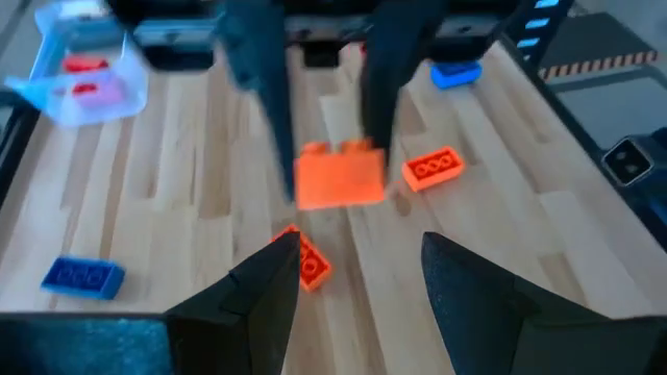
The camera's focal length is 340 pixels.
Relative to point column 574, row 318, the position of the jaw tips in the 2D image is higher.
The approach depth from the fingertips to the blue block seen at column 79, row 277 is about 0.19 metres.
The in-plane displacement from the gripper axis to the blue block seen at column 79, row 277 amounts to 0.27 metres left and 0.14 metres down.
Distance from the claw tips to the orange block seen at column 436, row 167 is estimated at 0.31 metres.
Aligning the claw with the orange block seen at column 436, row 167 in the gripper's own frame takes 0.11 metres right and 0.05 metres down.
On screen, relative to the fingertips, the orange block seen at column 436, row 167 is higher.
